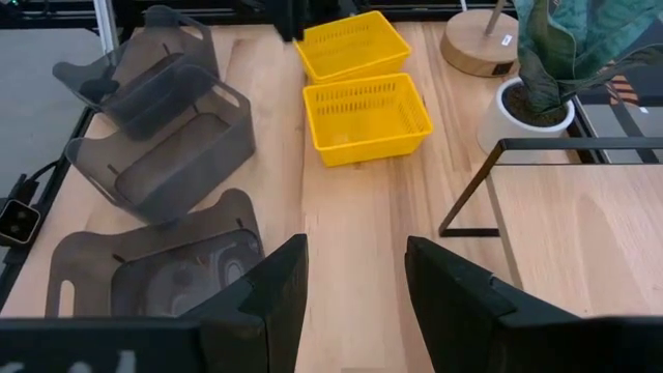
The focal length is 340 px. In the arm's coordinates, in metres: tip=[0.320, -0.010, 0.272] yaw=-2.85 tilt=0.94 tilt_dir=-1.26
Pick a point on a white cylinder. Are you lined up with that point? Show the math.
White cylinder: at (500, 125)
Going straight down, the gripper lands at: (344, 357)
Offset right in the picture ≈ 0.204 m
Offset up in the picture ≈ 0.259 m
Picture right, in the arm's axes = (cos(yaw), sin(yaw)) = (cos(-2.85), sin(-2.85)) = (-0.958, -0.287)
Picture up, in the arm's axes = (-sin(yaw), cos(yaw)) = (0.287, -0.958)
Move = offset right * picture right + offset up * picture up = 0.204 * (-0.958, -0.287) + 0.259 * (0.287, -0.958) = (-0.121, -0.307) m
New position = tip + move = (0.320, -0.010) + (-0.121, -0.307) = (0.199, -0.317) m
Length of the move = sqrt((-0.121)^2 + (-0.307)^2) = 0.330 m
Lined up (within 0.02 m)? 0.330 >= 0.02, so no
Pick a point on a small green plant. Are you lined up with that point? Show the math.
Small green plant: at (574, 39)
Going straight down, the gripper lands at: (344, 357)
Offset right in the picture ≈ 0.206 m
Offset up in the picture ≈ 0.231 m
Picture right, in the arm's axes = (cos(yaw), sin(yaw)) = (cos(-2.85), sin(-2.85)) = (-0.958, -0.287)
Picture up, in the arm's axes = (-sin(yaw), cos(yaw)) = (0.287, -0.958)
Move = offset right * picture right + offset up * picture up = 0.206 * (-0.958, -0.287) + 0.231 * (0.287, -0.958) = (-0.131, -0.280) m
New position = tip + move = (0.320, -0.010) + (-0.131, -0.280) = (0.189, -0.290) m
Length of the move = sqrt((-0.131)^2 + (-0.280)^2) = 0.309 m
Lined up (within 0.02 m)? 0.309 >= 0.02, so no
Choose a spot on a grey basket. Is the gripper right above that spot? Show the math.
Grey basket: at (194, 159)
Going straight down, the gripper lands at: (344, 357)
Offset right in the picture ≈ -0.167 m
Offset up in the picture ≈ 0.192 m
Picture right, in the arm's axes = (cos(yaw), sin(yaw)) = (cos(-2.85), sin(-2.85)) = (-0.958, -0.287)
Picture up, in the arm's axes = (-sin(yaw), cos(yaw)) = (0.287, -0.958)
Move = offset right * picture right + offset up * picture up = -0.167 * (-0.958, -0.287) + 0.192 * (0.287, -0.958) = (0.215, -0.136) m
New position = tip + move = (0.320, -0.010) + (0.215, -0.136) = (0.535, -0.146) m
Length of the move = sqrt(0.215^2 + (-0.136)^2) = 0.254 m
Lined up (within 0.02 m)? 0.254 >= 0.02, so no
